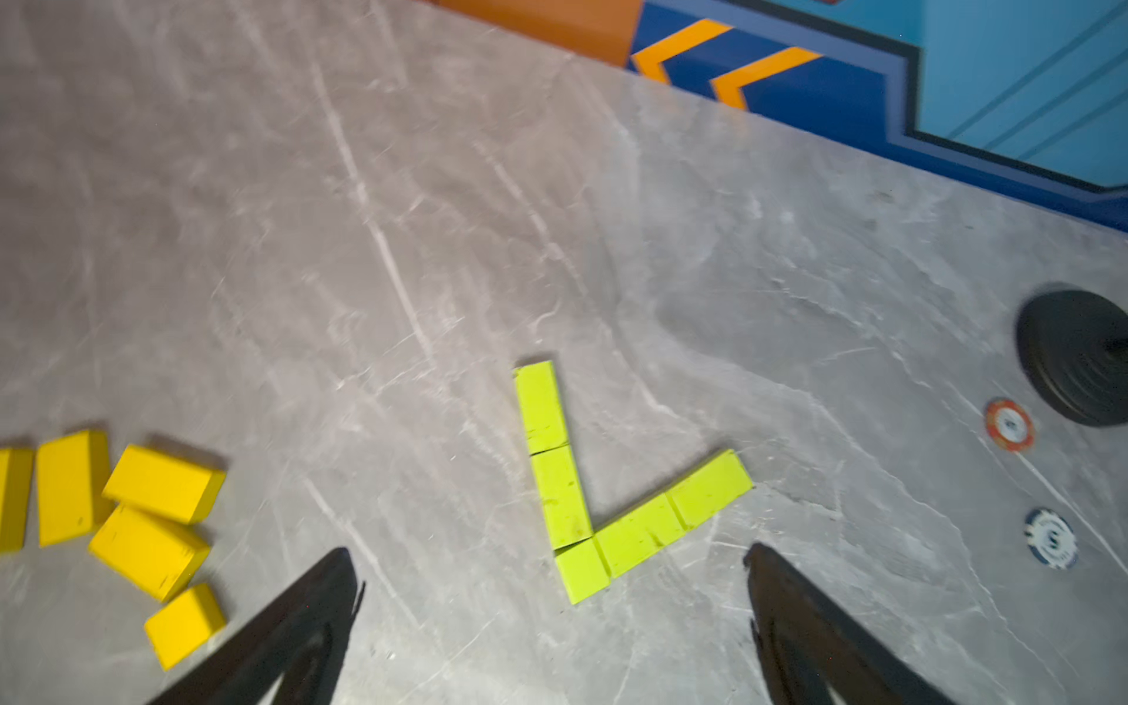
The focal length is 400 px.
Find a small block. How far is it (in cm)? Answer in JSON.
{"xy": [158, 483], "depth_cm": 26.3}
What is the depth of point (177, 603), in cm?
24.8
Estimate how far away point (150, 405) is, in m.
0.29
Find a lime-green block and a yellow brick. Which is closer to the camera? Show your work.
Lime-green block: at (718, 480), depth ≈ 29.4 cm
Yellow brick: at (147, 547), depth ≈ 25.4 cm
Compare the depths: 25.4 < 29.4
Closer: yellow brick
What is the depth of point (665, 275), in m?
0.35
